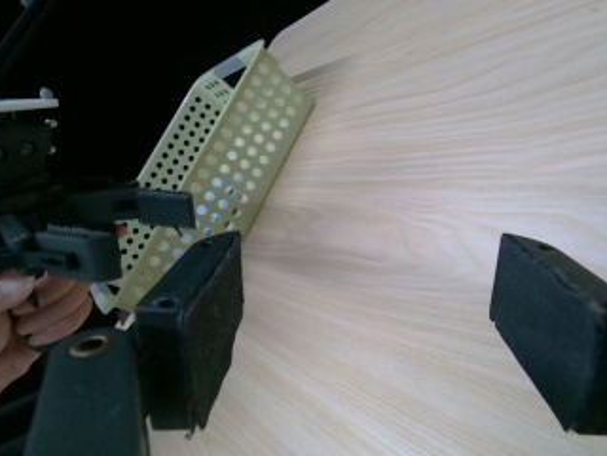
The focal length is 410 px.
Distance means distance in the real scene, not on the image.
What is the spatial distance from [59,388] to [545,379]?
8.2 cm

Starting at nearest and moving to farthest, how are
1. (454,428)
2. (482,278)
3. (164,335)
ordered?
(164,335) → (454,428) → (482,278)

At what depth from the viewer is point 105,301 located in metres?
0.390

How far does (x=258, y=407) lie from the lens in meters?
0.282

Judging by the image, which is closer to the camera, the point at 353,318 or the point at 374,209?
the point at 353,318

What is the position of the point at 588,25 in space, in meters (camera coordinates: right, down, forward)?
(0.158, -0.112, 0.218)

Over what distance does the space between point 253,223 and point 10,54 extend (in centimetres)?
77.1

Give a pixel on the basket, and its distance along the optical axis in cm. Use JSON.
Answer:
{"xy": [232, 154], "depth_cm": 40.1}

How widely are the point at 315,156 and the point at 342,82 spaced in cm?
9.1

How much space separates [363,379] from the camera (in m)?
0.226

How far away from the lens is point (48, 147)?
0.894ft

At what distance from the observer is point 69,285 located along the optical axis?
10.69 inches

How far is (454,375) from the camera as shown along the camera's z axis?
187 mm

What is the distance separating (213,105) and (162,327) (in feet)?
1.815

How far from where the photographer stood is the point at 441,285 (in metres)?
0.215

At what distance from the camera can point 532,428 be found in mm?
153

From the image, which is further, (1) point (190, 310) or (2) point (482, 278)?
(2) point (482, 278)

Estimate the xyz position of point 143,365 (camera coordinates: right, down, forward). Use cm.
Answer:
(-2.6, 2.2, 6.8)
